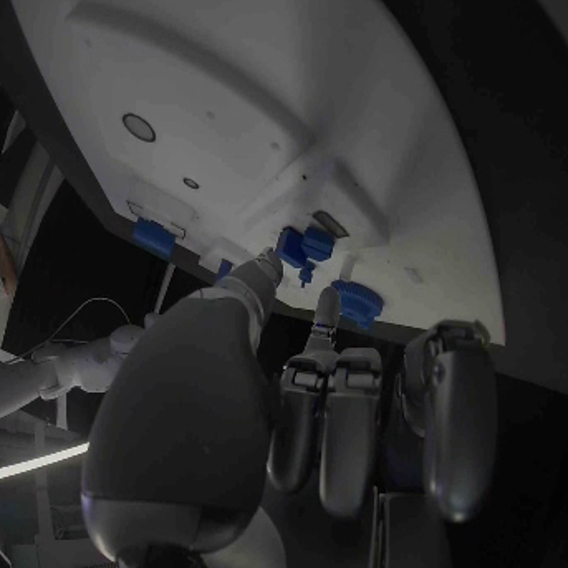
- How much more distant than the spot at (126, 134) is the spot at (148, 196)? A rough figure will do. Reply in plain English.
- Around 78 millimeters, I think.
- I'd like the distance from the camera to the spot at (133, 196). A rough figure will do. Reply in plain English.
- Depth: 183 millimeters.
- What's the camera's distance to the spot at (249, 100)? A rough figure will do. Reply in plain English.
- The spot at (249, 100) sits about 80 millimeters away.
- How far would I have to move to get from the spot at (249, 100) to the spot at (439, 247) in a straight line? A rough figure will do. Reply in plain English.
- It's about 118 millimeters.
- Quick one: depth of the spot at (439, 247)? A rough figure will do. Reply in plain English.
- Maybe 117 millimeters.
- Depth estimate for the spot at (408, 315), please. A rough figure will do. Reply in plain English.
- The depth is 230 millimeters.
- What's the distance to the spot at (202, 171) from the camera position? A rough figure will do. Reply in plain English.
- About 132 millimeters from the camera.
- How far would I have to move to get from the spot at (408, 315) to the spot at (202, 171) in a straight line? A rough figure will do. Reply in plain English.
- They're about 229 millimeters apart.
